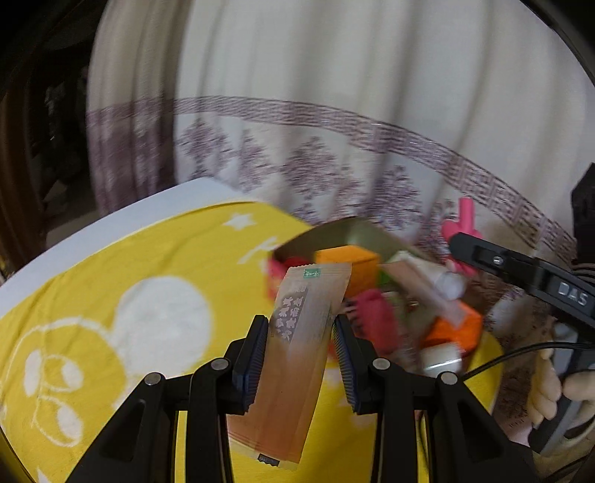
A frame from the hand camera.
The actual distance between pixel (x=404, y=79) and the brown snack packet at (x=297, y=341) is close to 36.3 cm.
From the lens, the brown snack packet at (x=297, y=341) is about 10.9 cm away.
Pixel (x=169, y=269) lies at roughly 29.0 cm from the camera.
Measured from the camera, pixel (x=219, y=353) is 21.2 cm away.
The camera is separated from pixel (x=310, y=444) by 15.0 cm.
